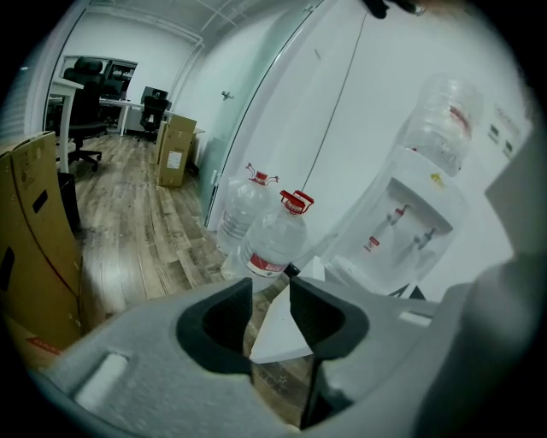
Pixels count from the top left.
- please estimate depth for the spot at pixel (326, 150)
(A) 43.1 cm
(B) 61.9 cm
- (B) 61.9 cm
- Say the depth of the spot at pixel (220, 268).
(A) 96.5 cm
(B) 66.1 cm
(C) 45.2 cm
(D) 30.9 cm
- (B) 66.1 cm
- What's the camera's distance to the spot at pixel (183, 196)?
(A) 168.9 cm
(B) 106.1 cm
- (B) 106.1 cm
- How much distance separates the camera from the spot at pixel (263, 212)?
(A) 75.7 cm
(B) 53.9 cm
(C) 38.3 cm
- (B) 53.9 cm
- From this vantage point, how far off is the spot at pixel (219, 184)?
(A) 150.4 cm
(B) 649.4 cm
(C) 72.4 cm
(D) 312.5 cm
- (C) 72.4 cm
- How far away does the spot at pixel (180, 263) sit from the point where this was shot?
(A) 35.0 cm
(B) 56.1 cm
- (B) 56.1 cm
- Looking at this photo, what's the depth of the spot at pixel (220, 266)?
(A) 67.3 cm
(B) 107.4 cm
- (A) 67.3 cm
